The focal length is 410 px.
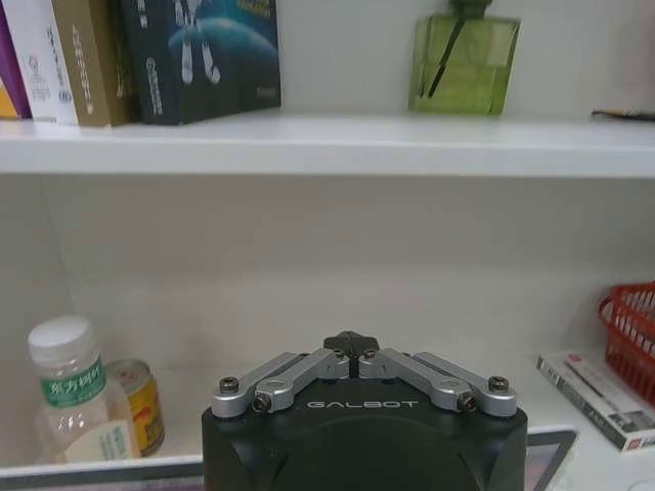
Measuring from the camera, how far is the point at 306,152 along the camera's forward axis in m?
0.210

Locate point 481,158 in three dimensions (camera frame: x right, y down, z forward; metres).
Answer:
(0.083, -0.051, 0.219)

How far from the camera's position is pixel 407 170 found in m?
0.218

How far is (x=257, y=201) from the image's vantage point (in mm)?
422

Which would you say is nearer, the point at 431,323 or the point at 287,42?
the point at 287,42

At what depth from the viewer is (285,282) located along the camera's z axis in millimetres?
460

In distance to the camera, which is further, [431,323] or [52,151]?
[431,323]

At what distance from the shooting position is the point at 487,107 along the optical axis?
0.378 meters

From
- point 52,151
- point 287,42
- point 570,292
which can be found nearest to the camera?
point 52,151

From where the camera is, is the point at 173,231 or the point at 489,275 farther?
the point at 489,275

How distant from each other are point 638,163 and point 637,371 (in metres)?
0.336

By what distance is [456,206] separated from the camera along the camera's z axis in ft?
1.449

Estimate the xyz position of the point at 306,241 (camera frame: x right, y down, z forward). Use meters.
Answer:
(-0.024, -0.011, 0.443)

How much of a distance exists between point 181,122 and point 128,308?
0.293m

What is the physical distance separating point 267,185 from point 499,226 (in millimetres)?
263

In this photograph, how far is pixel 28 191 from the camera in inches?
15.06

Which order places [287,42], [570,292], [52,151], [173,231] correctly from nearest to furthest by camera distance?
1. [52,151]
2. [287,42]
3. [173,231]
4. [570,292]

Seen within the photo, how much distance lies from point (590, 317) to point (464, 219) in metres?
0.234

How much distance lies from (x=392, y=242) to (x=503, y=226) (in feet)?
0.420

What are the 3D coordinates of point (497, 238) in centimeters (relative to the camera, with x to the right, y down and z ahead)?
(19.5, -1.5, 46.2)

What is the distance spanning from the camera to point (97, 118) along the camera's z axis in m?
0.225

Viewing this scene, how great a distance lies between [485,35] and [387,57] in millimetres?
88

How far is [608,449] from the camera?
1.298 feet
